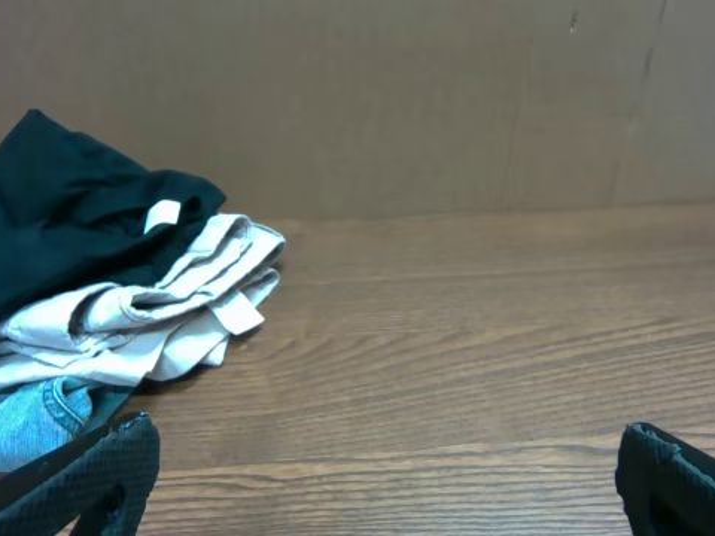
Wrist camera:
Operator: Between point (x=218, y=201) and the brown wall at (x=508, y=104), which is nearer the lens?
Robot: Point (x=218, y=201)
